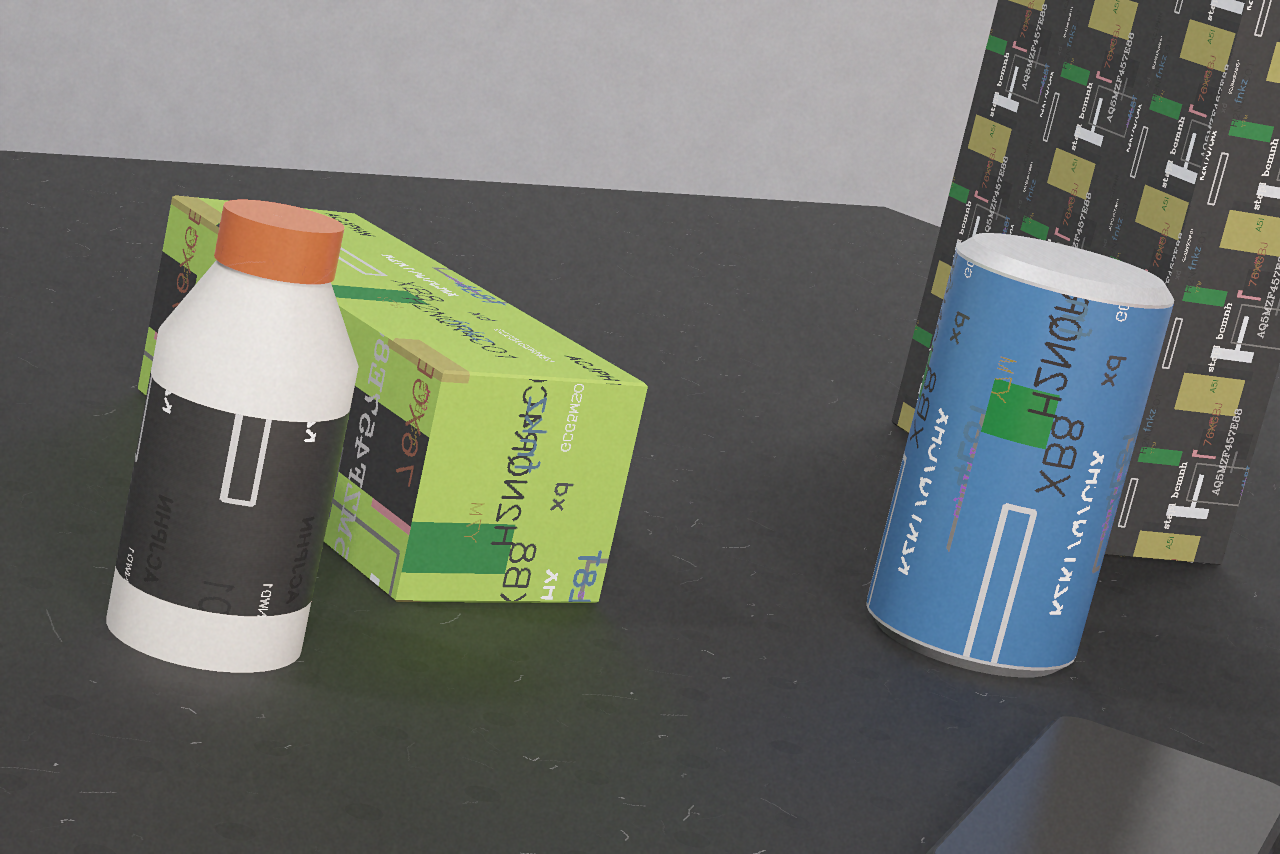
Prompt: What is the maximum extent of the bottle at (238, 450)?
[a] 2.9 cm [b] 11.6 cm [c] 5.8 cm
Response: [b]

Prompt: What's the actual width across the can at (1017, 454)?
[a] 6.5 cm [b] 3.9 cm [c] 2.4 cm
Response: [a]

Prompt: Could you tell me whether the bottle at (238, 450) would fit into a gap 3.8 cm wide?
[a] Yes [b] No
Response: [b]

